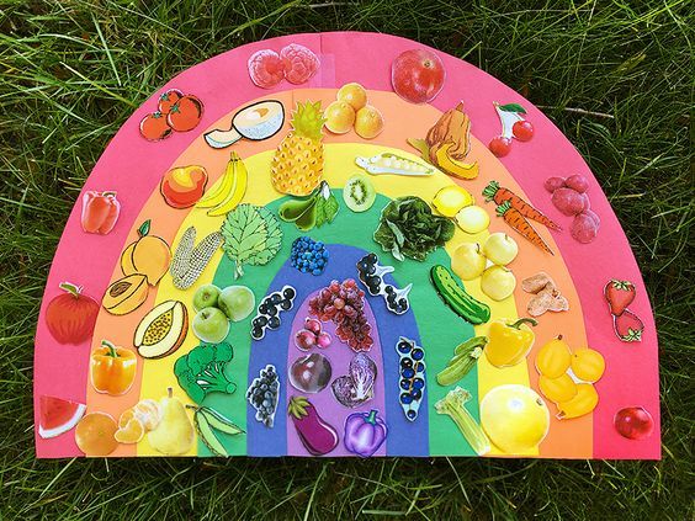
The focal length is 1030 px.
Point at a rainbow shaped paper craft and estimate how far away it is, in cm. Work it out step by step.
Pixel: (345, 250)
Endpoints: (64, 235), (646, 299)
Size in pixels = √((646 - 64)² + (299 - 235)²) = 586 px
Physical size ≈ 54.0 cm
Distance from the camera = focal length × physical size / size in pixels = 1030 × 54.0 / 586 = 94.9 cm
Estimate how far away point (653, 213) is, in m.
1.027
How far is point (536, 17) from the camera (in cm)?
102.2
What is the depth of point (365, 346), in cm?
93.9
